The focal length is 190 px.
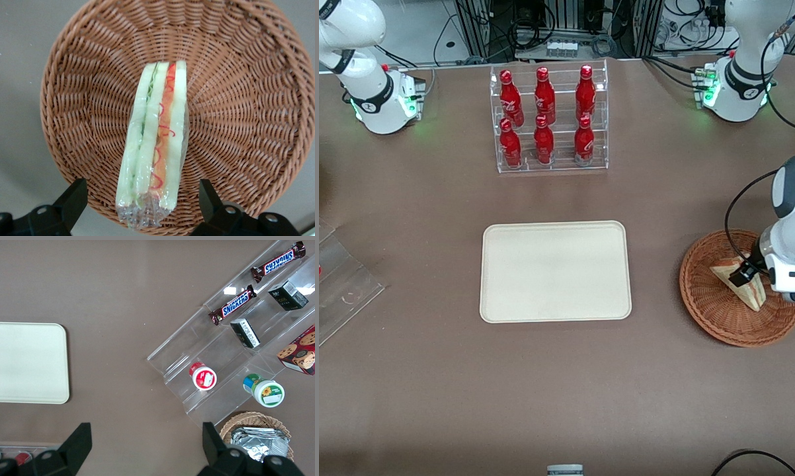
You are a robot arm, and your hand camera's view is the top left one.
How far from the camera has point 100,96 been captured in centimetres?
24.8

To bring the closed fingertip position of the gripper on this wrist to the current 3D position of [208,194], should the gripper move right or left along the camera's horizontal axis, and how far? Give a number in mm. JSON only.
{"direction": "right", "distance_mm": 44}

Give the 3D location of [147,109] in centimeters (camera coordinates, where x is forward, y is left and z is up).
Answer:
(18.0, 1.1, 1.1)

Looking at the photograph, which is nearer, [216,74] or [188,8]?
[188,8]

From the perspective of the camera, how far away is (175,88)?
0.189m

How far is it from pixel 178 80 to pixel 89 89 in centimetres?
12.2

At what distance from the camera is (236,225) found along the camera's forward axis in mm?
94

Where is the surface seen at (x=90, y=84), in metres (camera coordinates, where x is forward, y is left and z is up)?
(0.244, 0.088, 0.046)

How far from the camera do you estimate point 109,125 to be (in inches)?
10.01

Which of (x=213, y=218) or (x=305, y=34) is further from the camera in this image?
(x=305, y=34)

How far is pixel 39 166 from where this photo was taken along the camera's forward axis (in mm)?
300

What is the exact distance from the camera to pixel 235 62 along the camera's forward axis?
218mm

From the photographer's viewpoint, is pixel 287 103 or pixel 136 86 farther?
pixel 136 86

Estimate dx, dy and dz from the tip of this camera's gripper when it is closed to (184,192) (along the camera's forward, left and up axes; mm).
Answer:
(103, -48, -48)

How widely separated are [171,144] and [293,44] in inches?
5.56

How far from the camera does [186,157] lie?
0.824 feet

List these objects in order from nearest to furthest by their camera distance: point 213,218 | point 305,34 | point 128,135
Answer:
point 213,218
point 128,135
point 305,34

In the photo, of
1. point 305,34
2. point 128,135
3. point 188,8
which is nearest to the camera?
point 128,135

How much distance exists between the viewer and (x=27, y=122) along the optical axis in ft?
0.927

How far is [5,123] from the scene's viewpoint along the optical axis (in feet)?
0.942

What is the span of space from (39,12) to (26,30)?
0.101ft

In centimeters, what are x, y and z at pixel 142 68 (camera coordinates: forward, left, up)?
(23.0, 2.0, 6.3)

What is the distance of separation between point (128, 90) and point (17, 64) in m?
0.165

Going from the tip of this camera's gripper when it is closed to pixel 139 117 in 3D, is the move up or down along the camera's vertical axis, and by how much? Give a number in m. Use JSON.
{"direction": "up", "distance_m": 0.055}

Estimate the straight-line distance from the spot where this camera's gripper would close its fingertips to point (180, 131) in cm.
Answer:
5.4

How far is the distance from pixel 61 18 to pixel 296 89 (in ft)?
0.922

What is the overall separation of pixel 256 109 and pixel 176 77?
0.362 ft
